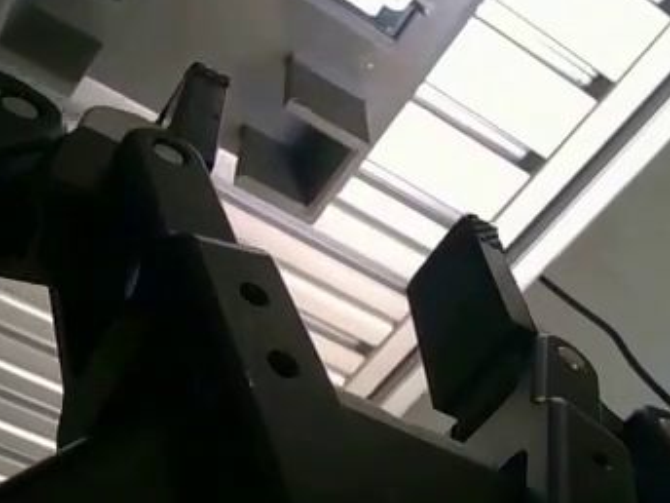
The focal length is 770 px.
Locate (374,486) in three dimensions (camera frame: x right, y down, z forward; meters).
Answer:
(0.004, 0.021, 0.071)

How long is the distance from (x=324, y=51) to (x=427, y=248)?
10.5cm

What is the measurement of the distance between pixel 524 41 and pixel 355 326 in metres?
0.15

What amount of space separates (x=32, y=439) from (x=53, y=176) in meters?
0.34

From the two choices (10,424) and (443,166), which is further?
(10,424)

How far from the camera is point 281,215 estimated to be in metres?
0.33

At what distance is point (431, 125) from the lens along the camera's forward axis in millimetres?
305

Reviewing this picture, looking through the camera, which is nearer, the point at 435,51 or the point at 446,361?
the point at 446,361

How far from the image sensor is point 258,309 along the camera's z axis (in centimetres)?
8.4

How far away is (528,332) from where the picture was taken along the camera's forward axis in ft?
0.40

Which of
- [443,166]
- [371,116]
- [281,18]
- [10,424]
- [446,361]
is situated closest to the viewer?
[446,361]

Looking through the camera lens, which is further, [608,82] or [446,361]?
[608,82]

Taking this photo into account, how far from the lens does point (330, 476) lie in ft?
0.23

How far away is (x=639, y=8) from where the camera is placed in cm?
28.1

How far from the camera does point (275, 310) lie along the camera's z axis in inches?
3.38

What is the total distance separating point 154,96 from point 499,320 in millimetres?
199

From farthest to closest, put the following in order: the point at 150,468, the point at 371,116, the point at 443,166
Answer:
the point at 443,166 > the point at 371,116 > the point at 150,468

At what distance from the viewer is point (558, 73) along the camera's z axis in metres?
0.30

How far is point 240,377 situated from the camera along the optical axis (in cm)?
7.4

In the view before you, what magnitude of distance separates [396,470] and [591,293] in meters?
1.42

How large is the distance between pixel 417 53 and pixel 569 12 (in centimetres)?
5.8

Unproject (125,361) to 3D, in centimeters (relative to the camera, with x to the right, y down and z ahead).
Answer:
(-2.5, 1.3, 9.1)

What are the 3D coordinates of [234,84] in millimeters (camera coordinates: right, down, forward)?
(-38, -62, 285)
